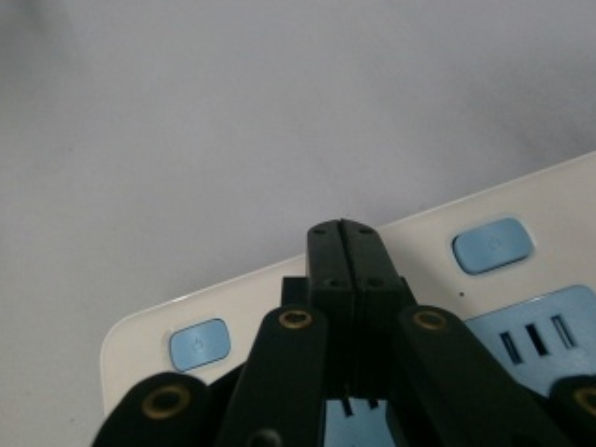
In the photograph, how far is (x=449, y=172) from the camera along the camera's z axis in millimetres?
144

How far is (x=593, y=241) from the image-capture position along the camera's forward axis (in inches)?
3.95

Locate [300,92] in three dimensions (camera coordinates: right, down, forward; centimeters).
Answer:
(0.1, -5.5, 17.0)

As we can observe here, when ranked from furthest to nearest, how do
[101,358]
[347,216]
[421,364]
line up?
[347,216] → [101,358] → [421,364]

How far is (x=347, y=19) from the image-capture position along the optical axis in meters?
0.176

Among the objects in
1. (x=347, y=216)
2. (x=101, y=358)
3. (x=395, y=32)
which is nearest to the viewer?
(x=101, y=358)

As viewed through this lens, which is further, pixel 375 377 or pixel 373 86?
pixel 373 86

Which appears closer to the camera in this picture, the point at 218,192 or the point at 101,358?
the point at 101,358

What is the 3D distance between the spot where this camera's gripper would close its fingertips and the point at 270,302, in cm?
2.3

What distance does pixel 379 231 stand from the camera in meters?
0.111

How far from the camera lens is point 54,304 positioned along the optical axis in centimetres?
16.4

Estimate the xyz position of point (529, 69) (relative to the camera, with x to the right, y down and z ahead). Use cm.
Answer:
(8.6, -5.7, 14.9)

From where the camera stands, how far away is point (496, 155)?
0.142 m

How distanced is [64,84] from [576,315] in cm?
23.4

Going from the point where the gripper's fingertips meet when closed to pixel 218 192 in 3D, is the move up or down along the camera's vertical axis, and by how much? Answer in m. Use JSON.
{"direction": "up", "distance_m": 0.019}

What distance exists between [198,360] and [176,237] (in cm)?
6.2

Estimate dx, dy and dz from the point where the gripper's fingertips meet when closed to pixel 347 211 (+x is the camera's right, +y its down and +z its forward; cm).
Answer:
(0.9, -1.1, 3.6)

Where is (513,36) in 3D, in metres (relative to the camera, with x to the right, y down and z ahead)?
(0.083, -0.072, 0.155)

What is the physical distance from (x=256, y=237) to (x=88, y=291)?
0.073 metres

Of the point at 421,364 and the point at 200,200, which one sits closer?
the point at 421,364

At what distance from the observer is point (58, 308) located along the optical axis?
0.536 ft

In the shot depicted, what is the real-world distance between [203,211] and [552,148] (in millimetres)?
129

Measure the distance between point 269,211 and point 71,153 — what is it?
105mm

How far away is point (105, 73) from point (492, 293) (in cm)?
19.9

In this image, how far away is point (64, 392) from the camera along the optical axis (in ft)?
0.495

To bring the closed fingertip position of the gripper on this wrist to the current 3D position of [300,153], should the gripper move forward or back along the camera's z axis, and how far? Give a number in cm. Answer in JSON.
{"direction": "forward", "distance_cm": 4.8}

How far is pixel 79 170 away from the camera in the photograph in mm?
184
